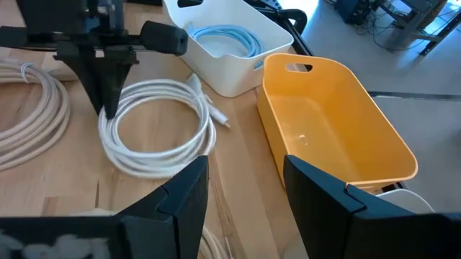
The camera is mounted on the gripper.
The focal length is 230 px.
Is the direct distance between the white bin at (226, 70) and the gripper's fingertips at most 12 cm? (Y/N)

N

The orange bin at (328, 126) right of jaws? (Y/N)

Y

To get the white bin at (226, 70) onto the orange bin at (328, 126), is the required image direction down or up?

down

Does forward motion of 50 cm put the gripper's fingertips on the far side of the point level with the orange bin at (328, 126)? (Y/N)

Y

